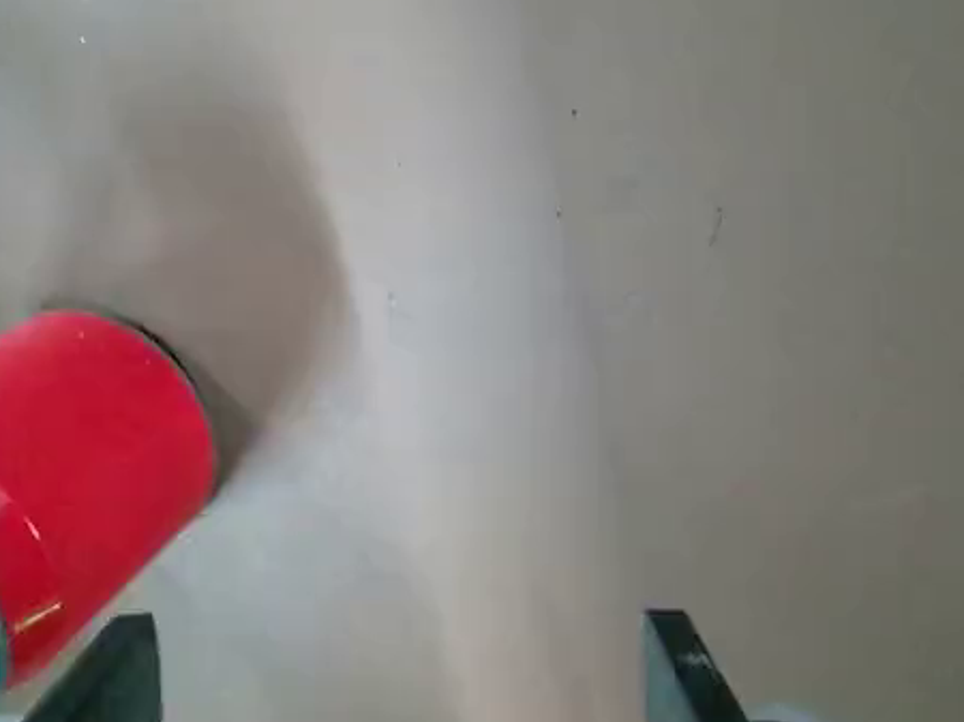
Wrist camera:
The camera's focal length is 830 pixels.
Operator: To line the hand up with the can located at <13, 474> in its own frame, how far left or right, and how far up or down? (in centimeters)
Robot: 21.8 centimeters left; 5.1 centimeters down
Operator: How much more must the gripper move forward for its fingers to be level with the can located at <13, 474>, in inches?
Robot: 10.3 inches
